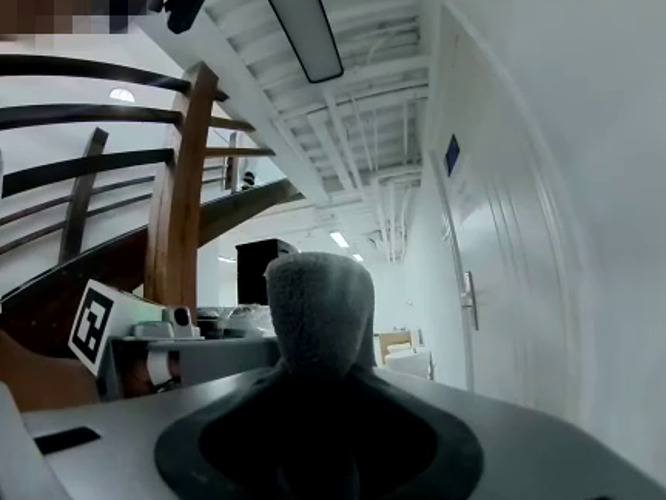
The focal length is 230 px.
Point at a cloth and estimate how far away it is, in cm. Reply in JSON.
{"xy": [319, 306], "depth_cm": 8.9}
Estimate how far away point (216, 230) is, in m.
1.251
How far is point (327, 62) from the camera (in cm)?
105.4
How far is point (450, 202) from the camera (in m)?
1.416
